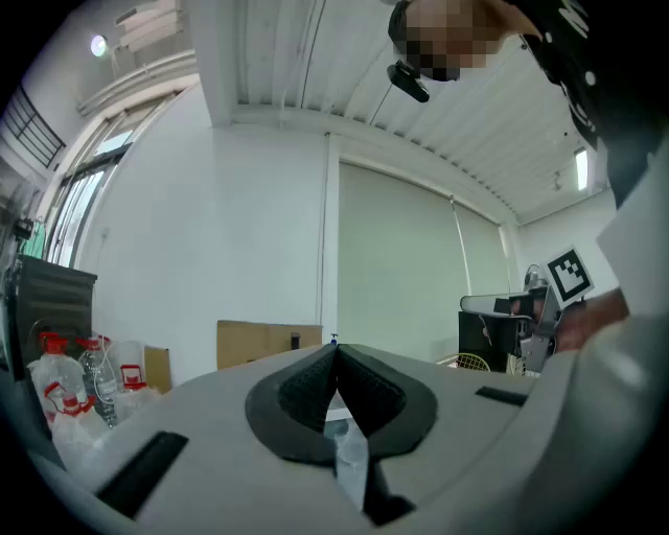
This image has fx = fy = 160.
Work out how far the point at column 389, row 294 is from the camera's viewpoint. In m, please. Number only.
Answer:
1.36
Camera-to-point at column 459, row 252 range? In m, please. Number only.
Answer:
1.82
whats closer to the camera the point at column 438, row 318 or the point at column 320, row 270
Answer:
point at column 320, row 270
